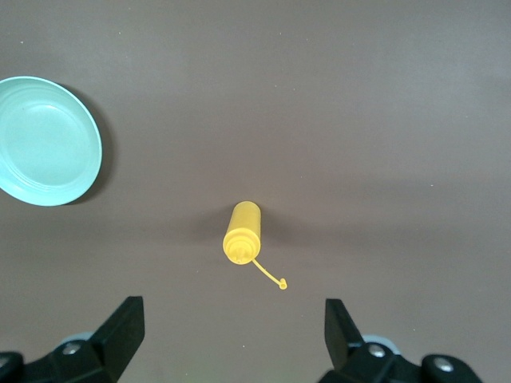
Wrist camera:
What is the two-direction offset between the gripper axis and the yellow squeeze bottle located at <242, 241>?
Left 0.6 cm; down 2.3 cm
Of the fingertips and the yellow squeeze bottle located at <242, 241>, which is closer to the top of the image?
The yellow squeeze bottle located at <242, 241>
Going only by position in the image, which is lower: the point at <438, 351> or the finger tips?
The point at <438, 351>
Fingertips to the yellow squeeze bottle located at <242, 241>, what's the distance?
Roughly 21.0 cm
